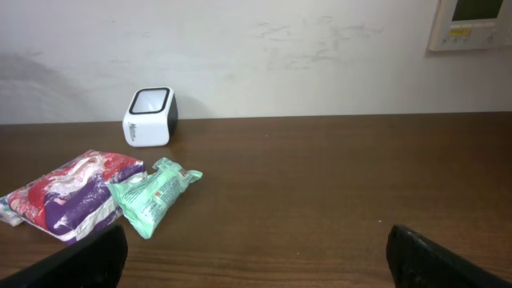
(1) How far does the camera sit from the green packet at [145, 195]?
Solution: That's 32.2 centimeters.
(2) how much left or right till im lined up with the green packet at [145, 195]
Solution: Maybe 13.6 centimeters to the left.
